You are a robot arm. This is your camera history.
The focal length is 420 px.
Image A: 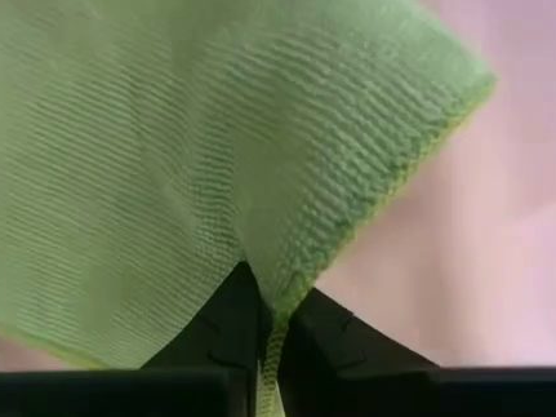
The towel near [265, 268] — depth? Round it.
Roughly 9 cm.

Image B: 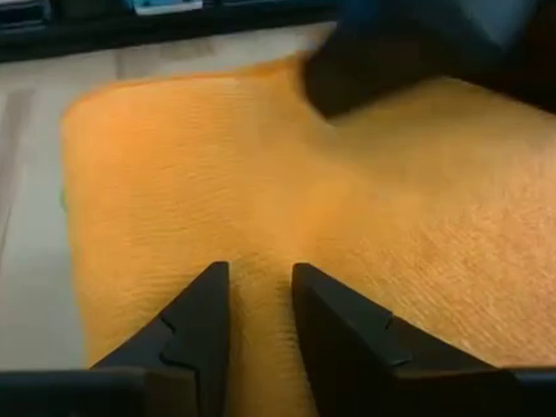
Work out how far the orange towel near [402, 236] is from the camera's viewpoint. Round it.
Maybe 12 cm.

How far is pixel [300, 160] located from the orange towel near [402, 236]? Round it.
Around 4 cm, point to point.

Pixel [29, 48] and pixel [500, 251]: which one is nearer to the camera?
That's pixel [500, 251].

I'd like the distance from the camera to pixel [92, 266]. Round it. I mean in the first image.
I'd estimate 14 cm.

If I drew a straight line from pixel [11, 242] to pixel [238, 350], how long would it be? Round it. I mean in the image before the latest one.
Straight line: 10 cm.

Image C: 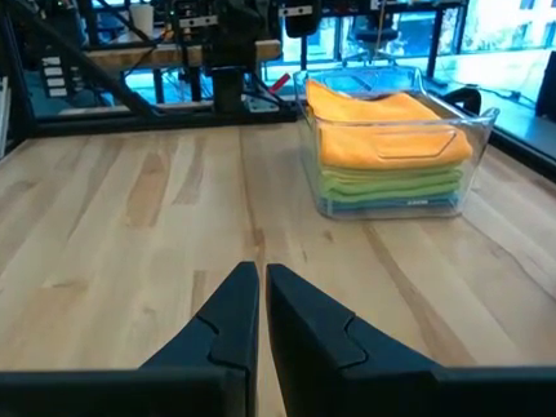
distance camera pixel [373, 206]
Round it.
It's about 45 cm away.

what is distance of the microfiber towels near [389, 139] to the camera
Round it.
That's 45 cm.

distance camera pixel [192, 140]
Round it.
Pixel [192, 140] sits about 66 cm away.

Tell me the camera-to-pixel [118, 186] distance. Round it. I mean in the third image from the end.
Close to 14 cm.

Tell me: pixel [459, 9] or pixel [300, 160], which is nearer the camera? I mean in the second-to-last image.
Pixel [459, 9], I think.

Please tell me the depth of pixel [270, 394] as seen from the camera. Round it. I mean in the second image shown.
Roughly 9 cm.

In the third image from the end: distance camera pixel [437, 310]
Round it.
About 21 cm.

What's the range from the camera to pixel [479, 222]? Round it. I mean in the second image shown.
12 cm.

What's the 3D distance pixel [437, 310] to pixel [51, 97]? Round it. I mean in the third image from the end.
Best guess: 19 cm.

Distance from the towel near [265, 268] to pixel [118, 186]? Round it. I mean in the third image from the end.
About 7 cm apart.

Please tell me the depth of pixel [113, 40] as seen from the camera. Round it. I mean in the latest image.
Maybe 177 cm.

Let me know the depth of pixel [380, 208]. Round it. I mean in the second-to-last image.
It's about 12 cm away.

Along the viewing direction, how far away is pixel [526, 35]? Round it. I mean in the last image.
I'd say 426 cm.

